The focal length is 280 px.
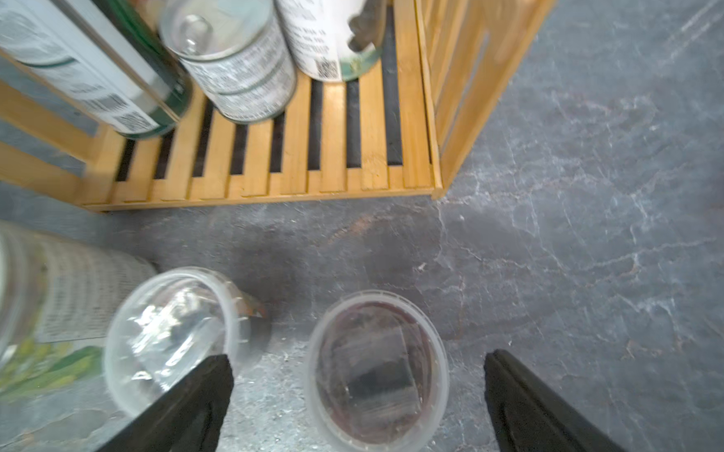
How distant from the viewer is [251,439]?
0.600ft

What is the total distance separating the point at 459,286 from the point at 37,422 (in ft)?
1.022

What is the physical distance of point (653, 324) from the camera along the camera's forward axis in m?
0.191

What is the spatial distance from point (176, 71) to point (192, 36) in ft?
0.177

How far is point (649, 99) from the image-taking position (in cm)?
23.7

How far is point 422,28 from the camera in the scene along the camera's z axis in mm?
248

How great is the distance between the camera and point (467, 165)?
22.9 centimetres

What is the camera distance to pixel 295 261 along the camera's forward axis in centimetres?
21.4

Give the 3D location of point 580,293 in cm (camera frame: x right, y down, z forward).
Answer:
(15.4, 4.4, 19.9)

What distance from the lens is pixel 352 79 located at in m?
0.254

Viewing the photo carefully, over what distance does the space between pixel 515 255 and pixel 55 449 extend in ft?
1.131

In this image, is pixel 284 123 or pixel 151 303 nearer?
pixel 151 303

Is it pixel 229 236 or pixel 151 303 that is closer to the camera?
pixel 151 303

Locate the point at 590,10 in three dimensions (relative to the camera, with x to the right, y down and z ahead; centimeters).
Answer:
(22.3, -19.6, 26.7)

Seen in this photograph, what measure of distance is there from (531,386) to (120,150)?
310 millimetres

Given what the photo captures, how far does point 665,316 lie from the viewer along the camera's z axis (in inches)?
7.57

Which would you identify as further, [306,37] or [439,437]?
[306,37]

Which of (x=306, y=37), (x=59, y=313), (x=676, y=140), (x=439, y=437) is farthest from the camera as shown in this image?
(x=676, y=140)

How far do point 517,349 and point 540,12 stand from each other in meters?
0.182

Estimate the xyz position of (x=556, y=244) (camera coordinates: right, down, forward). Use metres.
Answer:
(0.145, 0.012, 0.209)

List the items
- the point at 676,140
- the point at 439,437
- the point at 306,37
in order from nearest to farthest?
the point at 439,437 → the point at 306,37 → the point at 676,140

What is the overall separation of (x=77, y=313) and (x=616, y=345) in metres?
0.325

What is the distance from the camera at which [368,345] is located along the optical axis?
14.0 cm
